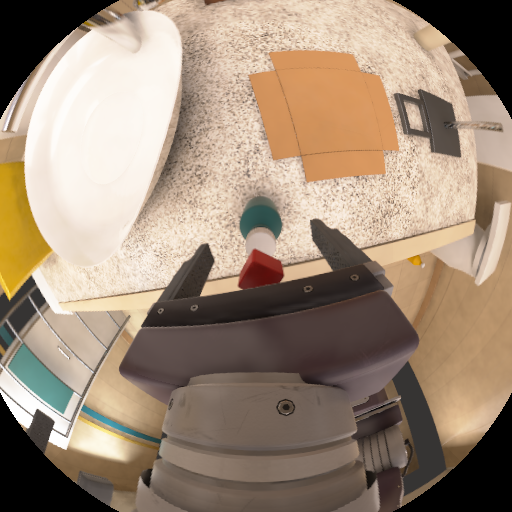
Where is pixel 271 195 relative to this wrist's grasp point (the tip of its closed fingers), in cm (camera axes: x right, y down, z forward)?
(2.4, -9.4, 11.9)

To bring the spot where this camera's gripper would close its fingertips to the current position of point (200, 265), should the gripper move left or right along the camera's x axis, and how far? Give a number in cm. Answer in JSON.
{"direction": "left", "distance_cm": 5.6}

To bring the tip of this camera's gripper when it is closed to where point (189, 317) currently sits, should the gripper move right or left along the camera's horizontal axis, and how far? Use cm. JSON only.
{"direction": "left", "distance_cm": 3.3}

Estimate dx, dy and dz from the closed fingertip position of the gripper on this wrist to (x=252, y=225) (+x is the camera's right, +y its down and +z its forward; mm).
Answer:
(-9, -21, 22)

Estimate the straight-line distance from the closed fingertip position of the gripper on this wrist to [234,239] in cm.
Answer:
16.9

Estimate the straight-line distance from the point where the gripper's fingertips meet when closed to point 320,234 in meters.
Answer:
0.07

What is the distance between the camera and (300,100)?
0.691ft

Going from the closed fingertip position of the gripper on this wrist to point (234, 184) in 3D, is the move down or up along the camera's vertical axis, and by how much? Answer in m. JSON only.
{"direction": "up", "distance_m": 0.113}

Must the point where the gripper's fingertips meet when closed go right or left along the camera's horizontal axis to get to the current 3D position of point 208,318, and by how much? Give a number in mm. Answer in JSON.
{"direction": "left", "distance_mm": 24}

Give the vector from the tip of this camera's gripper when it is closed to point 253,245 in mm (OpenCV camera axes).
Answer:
(-7, 5, -9)

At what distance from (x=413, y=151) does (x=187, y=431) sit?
507 millimetres

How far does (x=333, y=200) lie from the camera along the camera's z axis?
0.992 ft

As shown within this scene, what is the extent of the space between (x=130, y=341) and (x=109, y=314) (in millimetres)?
857

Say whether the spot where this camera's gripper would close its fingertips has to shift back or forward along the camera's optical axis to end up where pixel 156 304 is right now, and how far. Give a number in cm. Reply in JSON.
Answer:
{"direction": "back", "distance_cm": 10.2}

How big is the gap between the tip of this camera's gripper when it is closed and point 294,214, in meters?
0.16

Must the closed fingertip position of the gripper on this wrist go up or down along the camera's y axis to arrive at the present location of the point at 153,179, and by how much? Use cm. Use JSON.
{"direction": "up", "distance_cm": 7.8}

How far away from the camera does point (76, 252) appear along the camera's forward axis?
24.0 cm

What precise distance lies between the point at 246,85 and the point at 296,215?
10.64 inches

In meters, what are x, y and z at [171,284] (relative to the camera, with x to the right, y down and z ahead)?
(-0.064, 0.022, 0.121)

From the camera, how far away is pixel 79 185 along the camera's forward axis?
10.14 inches
